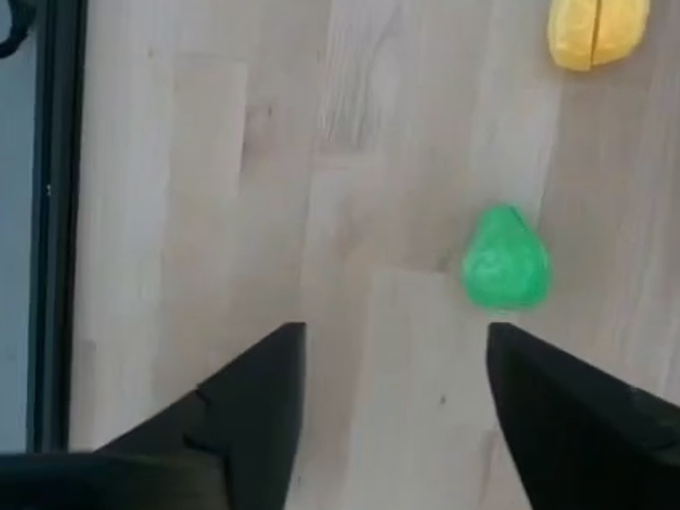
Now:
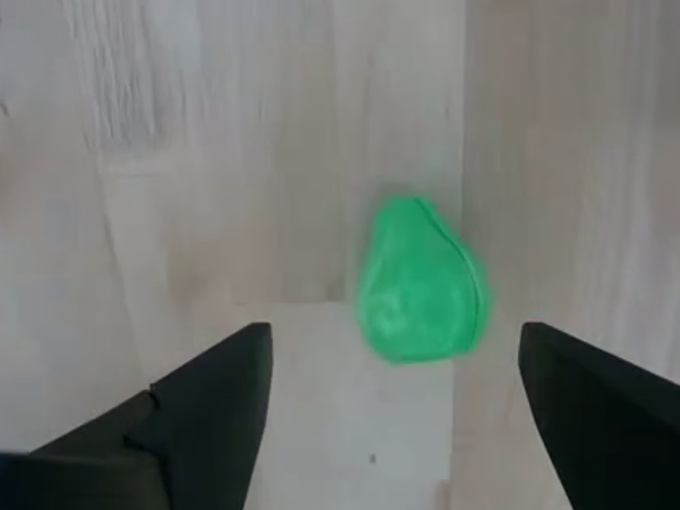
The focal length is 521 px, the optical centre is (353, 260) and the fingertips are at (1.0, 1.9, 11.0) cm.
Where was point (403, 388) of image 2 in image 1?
[476, 344]
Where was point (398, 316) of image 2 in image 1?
[493, 266]
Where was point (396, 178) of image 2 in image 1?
[498, 197]
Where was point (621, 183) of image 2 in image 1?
[646, 226]
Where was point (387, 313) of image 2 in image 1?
[485, 264]
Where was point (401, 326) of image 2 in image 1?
[492, 275]
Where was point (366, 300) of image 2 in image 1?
[472, 256]
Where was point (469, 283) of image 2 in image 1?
[540, 258]
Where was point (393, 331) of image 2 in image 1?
[488, 276]
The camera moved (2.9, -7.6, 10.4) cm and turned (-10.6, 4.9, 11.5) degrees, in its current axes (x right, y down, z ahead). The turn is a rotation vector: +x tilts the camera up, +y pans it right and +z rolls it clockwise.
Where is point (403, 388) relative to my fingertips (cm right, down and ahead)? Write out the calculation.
Match in image 1: (476, 344)
Lens distortion: small
Without the rotation = (476, 344) rotated by (10.6, -4.9, -11.5) degrees = (433, 226)
Shift in y = 226 - 388 = -162 px
Pixels from centre = 226 - 260 = -34 px
Depth = (focal length * move down - pixels from centre * move ahead) / shift = (521 * (-7.6) - (-34) * 10.4) / (-162) = (-3959.6 - (-353.6)) / (-162) = -3606 / (-162) = 22.3 cm
Right of the camera = (x - centre x) * depth / focal length = (403 - 353) * 22.3 / 521 = 2.1 cm
Down from the camera = (y - centre y) * depth / focal length = (388 - 260) * 22.3 / 521 = 5.5 cm
From the fingertips = (right, down, depth) - fingertips = (2.1, 5.5, 22.3) - (1.0, 1.9, 11.0) = (1.1, 3.6, 11.3) cm
Between the fingers? no
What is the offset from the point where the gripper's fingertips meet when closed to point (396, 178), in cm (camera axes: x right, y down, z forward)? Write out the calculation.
Match in image 1: (498, 197)
Lens distortion: small
Without the rotation = (498, 197) rotated by (10.6, -4.9, -11.5) degrees = (431, 74)
Shift in y = 74 - 178 = -104 px
Pixels from centre = 74 - 260 = -186 px
Depth = (focal length * move down - pixels from centre * move ahead) / shift = (521 * (-7.6) - (-186) * 10.4) / (-104) = (-3959.6 - (-1934.4)) / (-104) = -2025.2 / (-104) = 19.5 cm
Right of the camera = (x - centre x) * depth / focal length = (396 - 353) * 19.5 / 521 = 1.6 cm
Down from the camera = (y - centre y) * depth / focal length = (178 - 260) * 19.5 / 521 = -3.1 cm
From the fingertips = (right, down, depth) - fingertips = (1.6, -3.1, 19.5) - (1.0, 1.9, 11.0) = (0.6, -5.0, 8.5) cm
Between the fingers? no
